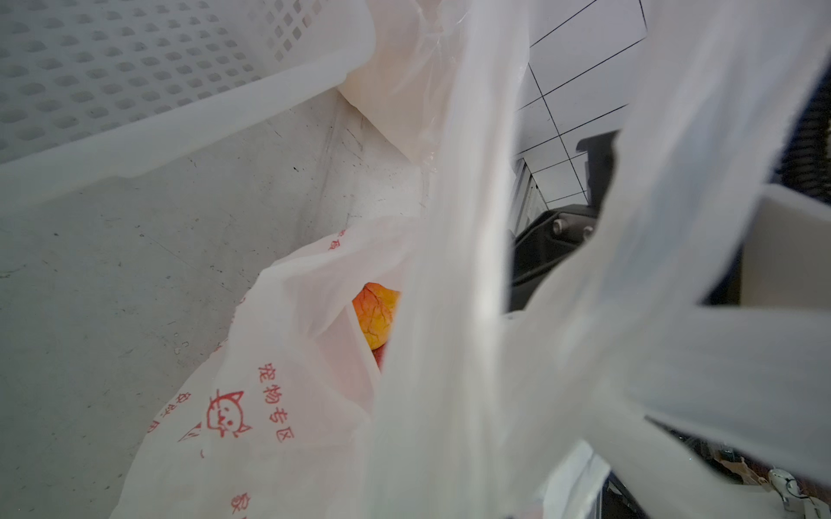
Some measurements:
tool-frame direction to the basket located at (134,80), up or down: up
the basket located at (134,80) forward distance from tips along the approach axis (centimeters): 16.3
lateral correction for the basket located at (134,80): left
